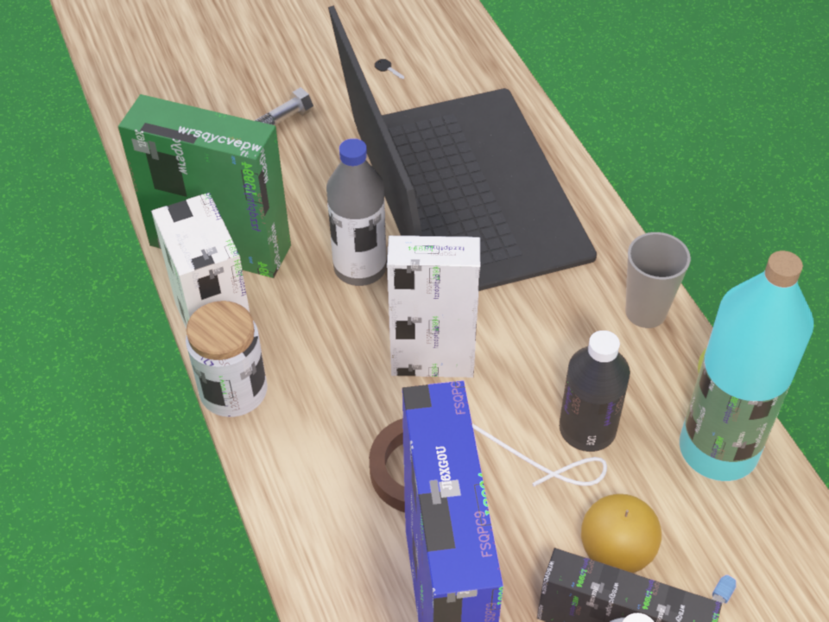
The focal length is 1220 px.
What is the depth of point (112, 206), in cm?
277.6
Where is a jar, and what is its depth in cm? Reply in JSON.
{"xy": [226, 358], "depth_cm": 128.6}
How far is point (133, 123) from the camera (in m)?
1.37
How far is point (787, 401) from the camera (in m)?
2.44
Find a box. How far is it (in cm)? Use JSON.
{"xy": [214, 165], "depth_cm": 136.5}
